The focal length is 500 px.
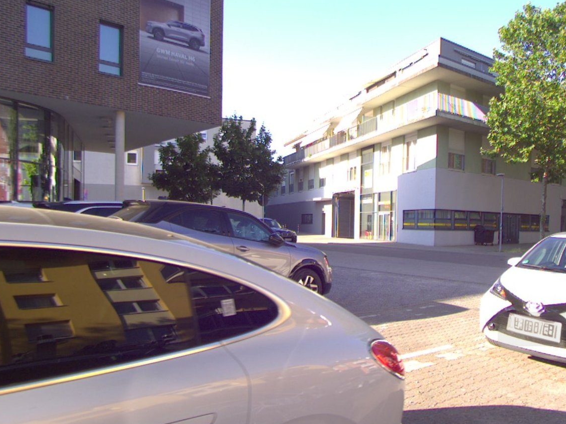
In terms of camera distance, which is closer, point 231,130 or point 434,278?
point 434,278

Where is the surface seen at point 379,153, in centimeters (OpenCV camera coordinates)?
(804, -468, 4088)

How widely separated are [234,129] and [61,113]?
30.4 feet

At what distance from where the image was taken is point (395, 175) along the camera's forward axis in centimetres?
3822

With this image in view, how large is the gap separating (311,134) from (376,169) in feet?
40.6

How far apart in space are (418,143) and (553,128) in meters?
8.92

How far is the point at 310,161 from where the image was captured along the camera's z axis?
184 feet

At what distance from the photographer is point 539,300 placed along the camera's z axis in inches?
203

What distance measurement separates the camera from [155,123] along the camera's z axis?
2322 cm

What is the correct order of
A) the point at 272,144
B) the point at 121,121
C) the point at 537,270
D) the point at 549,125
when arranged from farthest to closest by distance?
the point at 549,125, the point at 272,144, the point at 121,121, the point at 537,270

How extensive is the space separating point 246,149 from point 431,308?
66.4 feet

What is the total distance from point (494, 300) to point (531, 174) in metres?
39.3

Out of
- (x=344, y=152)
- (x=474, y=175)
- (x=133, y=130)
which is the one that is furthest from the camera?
(x=344, y=152)

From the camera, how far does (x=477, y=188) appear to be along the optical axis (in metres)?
35.6

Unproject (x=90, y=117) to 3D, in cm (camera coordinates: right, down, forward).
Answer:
(-837, -396, 2223)

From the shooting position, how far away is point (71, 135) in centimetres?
2714

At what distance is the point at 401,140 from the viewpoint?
3738cm

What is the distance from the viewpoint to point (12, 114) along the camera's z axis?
19.0m

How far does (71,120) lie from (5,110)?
274cm

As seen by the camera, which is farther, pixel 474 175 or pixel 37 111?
pixel 474 175

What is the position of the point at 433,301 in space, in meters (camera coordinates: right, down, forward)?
(2.80, 1.60, 9.01)

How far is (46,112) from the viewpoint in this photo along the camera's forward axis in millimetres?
21284

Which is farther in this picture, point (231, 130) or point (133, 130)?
point (231, 130)
